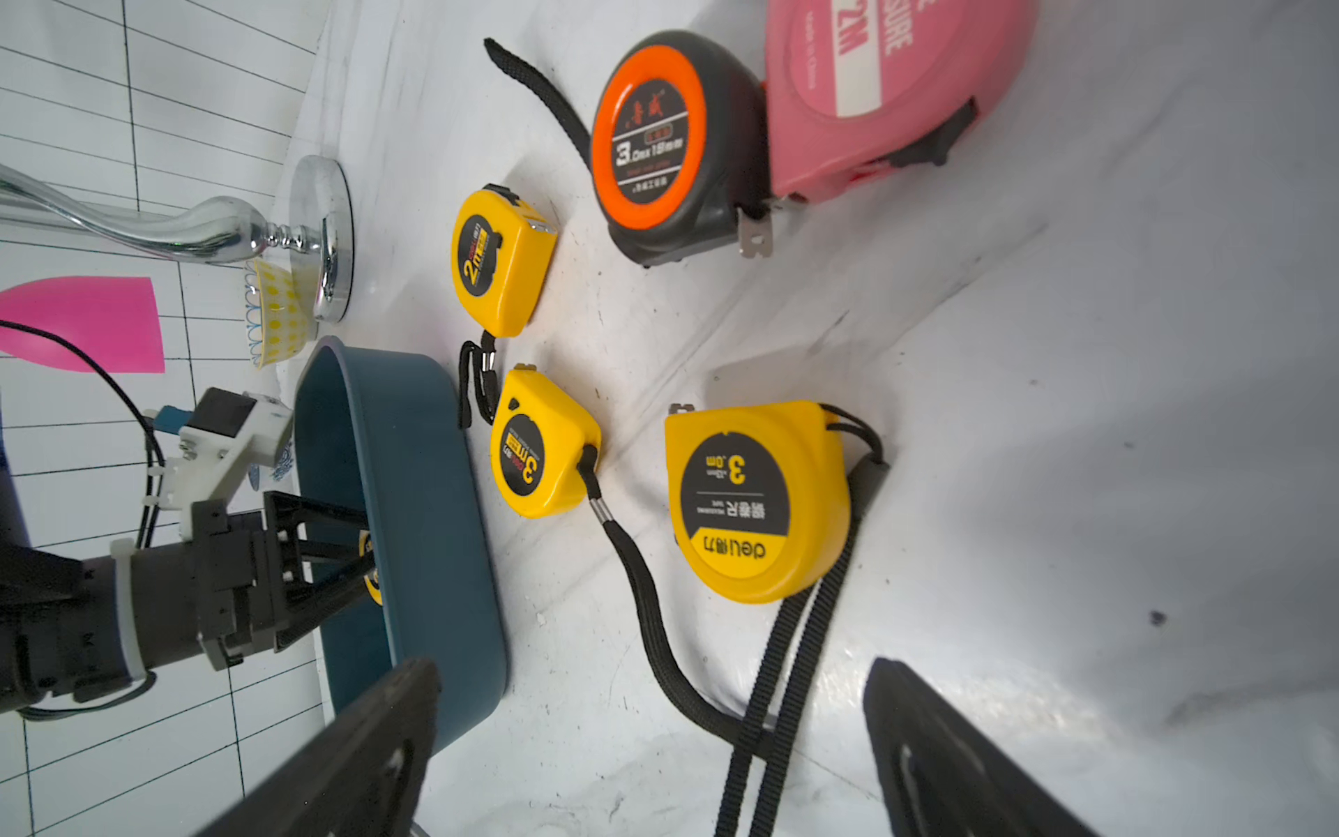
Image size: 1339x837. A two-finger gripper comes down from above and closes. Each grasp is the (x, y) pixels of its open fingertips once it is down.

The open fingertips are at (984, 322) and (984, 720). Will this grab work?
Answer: No

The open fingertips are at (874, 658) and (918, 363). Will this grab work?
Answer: No

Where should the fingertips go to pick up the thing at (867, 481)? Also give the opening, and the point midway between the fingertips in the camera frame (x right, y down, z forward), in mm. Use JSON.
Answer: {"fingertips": [[729, 364], [829, 616]], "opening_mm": 79, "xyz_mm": [40, 19, 148]}

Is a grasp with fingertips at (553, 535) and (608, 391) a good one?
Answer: Yes

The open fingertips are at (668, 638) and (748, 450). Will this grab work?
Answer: No

